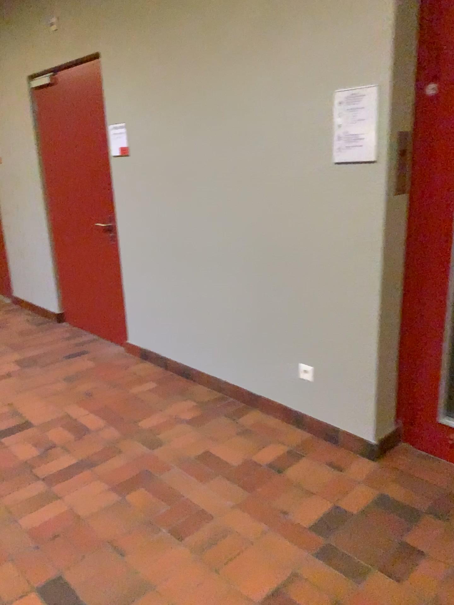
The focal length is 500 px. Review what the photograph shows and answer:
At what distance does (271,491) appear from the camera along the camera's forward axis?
7.37ft

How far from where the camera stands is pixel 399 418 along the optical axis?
253 cm

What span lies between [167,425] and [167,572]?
3.45 ft

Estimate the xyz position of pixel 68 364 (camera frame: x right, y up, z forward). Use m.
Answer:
(-1.17, -0.51, 3.75)

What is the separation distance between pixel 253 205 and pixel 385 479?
4.93 feet

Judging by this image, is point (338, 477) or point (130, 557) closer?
point (130, 557)

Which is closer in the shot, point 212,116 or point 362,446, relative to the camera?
point 362,446

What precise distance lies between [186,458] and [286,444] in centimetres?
52

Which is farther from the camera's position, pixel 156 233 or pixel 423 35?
pixel 156 233

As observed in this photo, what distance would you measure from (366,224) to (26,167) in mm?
3693

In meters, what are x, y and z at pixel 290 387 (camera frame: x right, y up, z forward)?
(0.36, -0.51, 2.78)

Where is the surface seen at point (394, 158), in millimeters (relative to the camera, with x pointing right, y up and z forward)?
(720, 587, 2146)

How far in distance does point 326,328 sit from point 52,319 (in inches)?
128

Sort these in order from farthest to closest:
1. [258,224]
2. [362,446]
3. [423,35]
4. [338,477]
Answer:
[258,224]
[362,446]
[338,477]
[423,35]

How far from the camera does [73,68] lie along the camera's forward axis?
3740 millimetres

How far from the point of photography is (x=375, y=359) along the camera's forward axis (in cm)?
234

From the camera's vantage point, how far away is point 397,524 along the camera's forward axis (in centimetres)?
201

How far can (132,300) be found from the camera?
3811 mm

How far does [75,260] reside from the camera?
4.40m

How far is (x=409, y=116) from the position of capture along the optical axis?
7.04ft

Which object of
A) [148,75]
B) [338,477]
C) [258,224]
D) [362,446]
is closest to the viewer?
[338,477]

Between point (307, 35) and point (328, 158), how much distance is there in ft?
1.80

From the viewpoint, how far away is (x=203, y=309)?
3.19 meters
